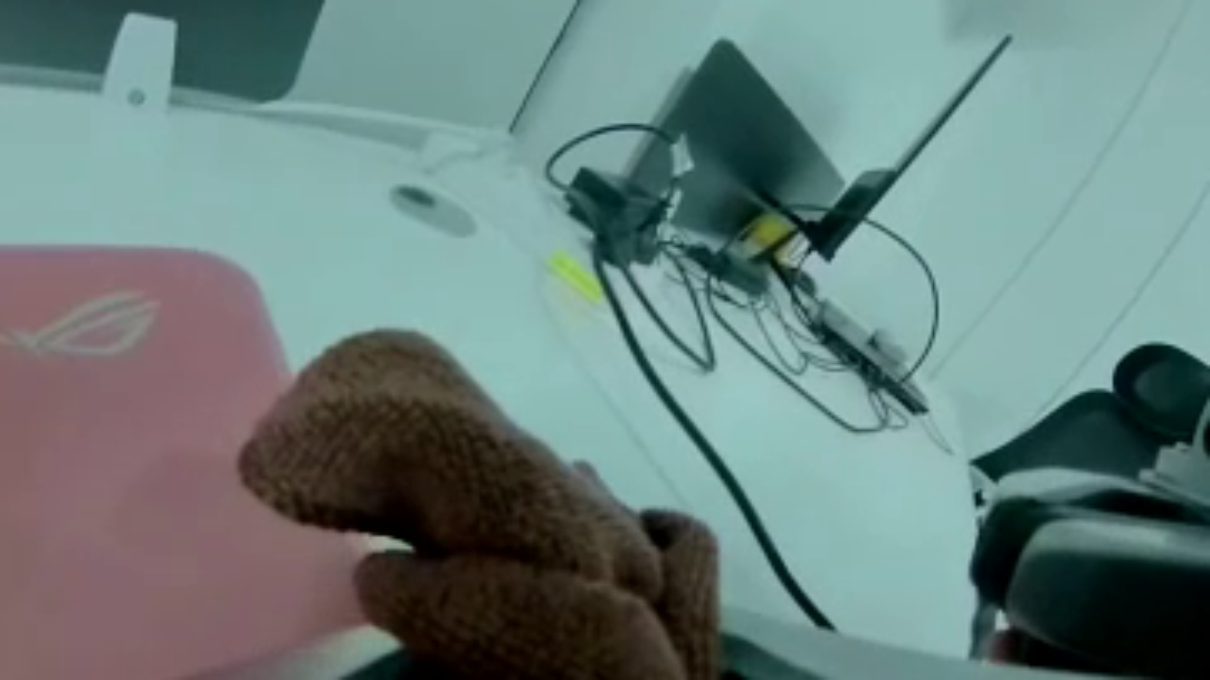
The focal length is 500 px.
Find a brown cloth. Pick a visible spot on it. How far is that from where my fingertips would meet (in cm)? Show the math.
Where the fingertips would meet: at (609, 599), depth ≈ 11.0 cm
Brown cloth: at (554, 594), depth ≈ 6.4 cm
Forward = object depth − fingertip depth = 6.4 − 11.0 = -4.6 cm
Right of the fingertips ≈ -1.1 cm
Down from the fingertips ≈ -2.3 cm
Total distance = √(forward² + right² + down²) = √((-4.6)² + (-1.1)² + (-2.3)²) = 5.3 cm
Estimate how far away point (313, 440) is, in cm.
7.0
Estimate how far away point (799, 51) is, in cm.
73.0
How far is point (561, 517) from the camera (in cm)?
7.1
